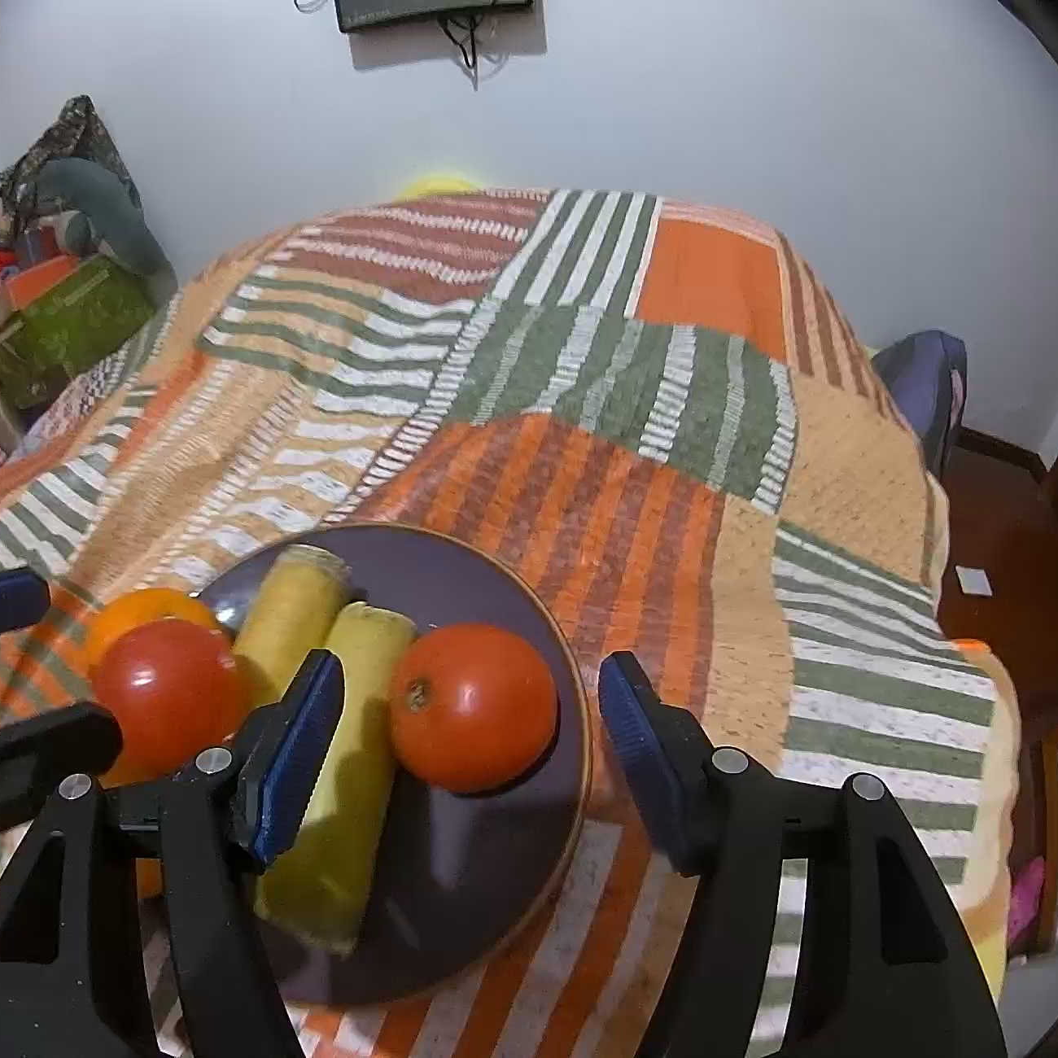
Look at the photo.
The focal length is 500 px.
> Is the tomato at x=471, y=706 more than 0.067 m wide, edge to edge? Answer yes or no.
no
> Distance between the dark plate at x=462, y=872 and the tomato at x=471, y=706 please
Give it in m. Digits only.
0.057
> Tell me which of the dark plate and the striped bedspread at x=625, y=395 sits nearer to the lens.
dark plate
